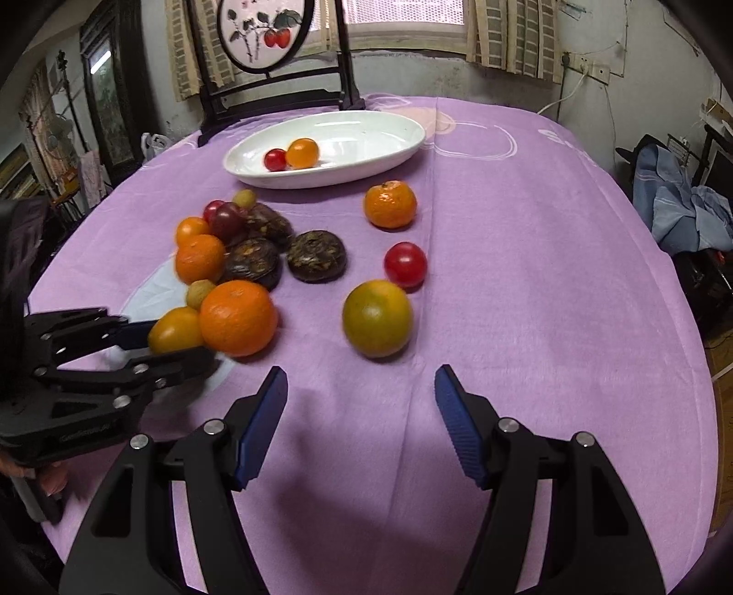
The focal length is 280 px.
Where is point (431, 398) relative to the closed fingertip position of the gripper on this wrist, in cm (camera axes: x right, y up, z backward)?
(3.2, -1.3, -0.1)

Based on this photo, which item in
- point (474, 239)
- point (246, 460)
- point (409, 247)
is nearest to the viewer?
point (246, 460)

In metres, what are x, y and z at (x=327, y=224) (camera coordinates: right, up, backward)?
(-0.030, 0.063, -0.231)

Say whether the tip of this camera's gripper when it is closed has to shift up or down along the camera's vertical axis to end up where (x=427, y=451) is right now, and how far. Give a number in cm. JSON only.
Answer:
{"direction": "down", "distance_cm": 3.3}

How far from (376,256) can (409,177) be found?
12.1 centimetres

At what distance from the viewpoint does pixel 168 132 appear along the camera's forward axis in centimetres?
115.4

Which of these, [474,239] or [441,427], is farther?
[474,239]

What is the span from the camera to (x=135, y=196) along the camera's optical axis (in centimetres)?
34.5

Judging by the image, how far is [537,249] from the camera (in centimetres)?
18.4

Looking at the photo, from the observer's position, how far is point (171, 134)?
3.828ft

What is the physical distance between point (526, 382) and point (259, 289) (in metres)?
0.154

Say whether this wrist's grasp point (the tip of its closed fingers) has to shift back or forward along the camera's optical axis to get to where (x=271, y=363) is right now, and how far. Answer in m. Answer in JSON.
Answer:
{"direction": "forward", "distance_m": 0.023}

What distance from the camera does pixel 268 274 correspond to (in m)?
0.179

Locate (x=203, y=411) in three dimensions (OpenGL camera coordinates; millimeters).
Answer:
(-92, -65, -134)

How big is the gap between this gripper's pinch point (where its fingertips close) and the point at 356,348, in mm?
19

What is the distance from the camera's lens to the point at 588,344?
13.0cm

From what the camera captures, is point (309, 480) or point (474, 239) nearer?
point (309, 480)

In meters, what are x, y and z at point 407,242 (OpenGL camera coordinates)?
(0.028, 0.036, -0.175)

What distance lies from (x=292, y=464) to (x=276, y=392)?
0.142 feet

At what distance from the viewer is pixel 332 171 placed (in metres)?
0.231

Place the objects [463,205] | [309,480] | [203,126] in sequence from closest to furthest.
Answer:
[309,480] < [463,205] < [203,126]

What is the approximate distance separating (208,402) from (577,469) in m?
0.173

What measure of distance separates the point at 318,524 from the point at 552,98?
49.71 inches

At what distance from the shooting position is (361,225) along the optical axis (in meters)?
0.227

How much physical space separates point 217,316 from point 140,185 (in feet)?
1.538

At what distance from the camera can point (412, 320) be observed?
13.8 centimetres

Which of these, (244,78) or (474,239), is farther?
(244,78)
